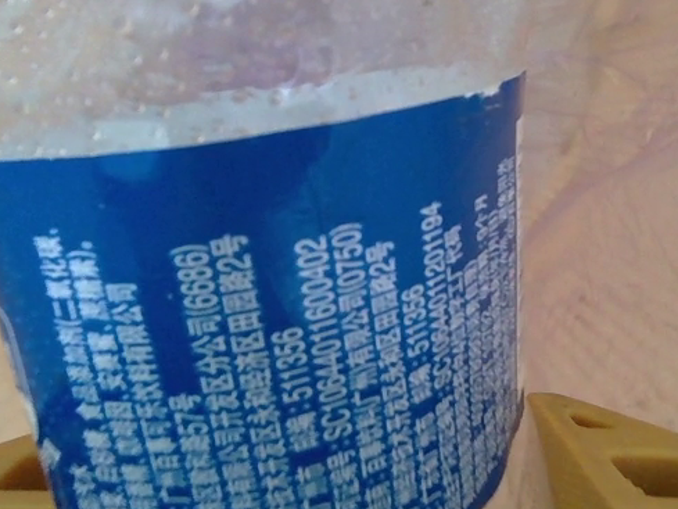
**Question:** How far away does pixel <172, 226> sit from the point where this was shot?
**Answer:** 4.6 cm

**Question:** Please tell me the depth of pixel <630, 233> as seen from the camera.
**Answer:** 23.8 cm

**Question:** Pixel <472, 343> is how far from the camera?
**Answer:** 6.1 cm

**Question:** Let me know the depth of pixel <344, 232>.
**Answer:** 5.0 cm

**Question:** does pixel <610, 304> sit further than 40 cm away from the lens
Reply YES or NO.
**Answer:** NO

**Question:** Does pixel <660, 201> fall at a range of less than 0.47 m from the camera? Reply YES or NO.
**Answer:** YES

